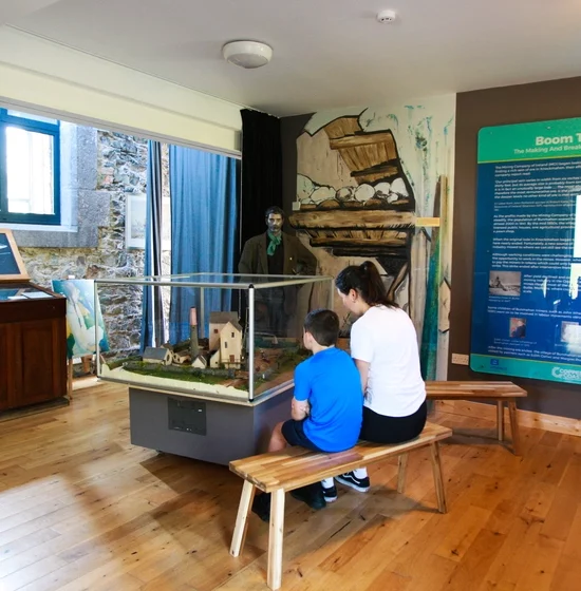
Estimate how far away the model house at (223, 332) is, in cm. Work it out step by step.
Edges: (229, 312), (229, 352)
True size ≈ 20.9 cm
Size in the image = 352 - 312 = 40 px
Focal length ≈ 540 px
Distance from the camera = focal length × true size / size in the image = 540 × 20.9 / 40 = 282.1 cm
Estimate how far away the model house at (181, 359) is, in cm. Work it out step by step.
Edges: (172, 358), (191, 358)
True size ≈ 9.6 cm
Size in the image = 191 - 172 = 19 px
Distance from the camera = focal length × true size / size in the image = 540 × 9.6 / 19 = 272.8 cm
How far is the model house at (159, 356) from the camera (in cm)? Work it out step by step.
Edges: (143, 353), (173, 357)
True size ≈ 16.2 cm
Size in the image = √((173 - 143)² + (357 - 353)²) = 30 px
Distance from the camera = focal length × true size / size in the image = 540 × 16.2 / 30 = 291.6 cm
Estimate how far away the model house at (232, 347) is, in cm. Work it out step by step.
Edges: (230, 321), (229, 368)
True size ≈ 22.8 cm
Size in the image = √((230 - 229)² + (368 - 321)²) = 47 px
Distance from the camera = focal length × true size / size in the image = 540 × 22.8 / 47 = 262.0 cm
